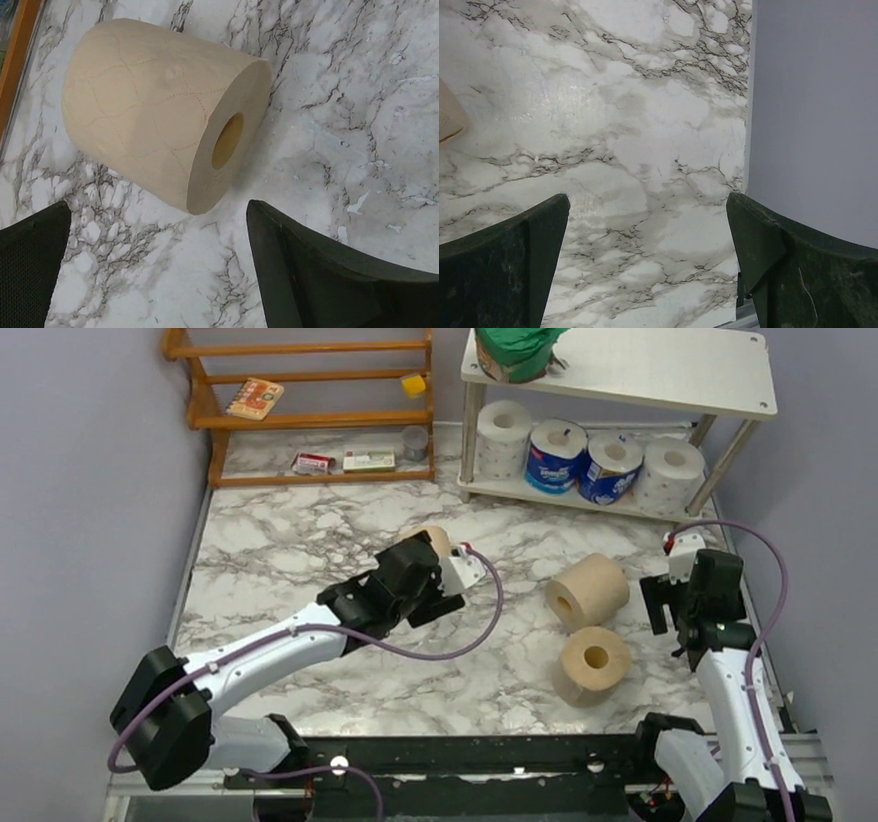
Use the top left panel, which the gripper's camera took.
what length is the tan roll located at <147, 122>
around 13.7 centimetres
How wide is the tan roll located at <147, 122> from the gripper's point of view?
around 9.7 centimetres
How far is the tabletop located at <338, 88> from where the picture was taken?
around 22.4 centimetres
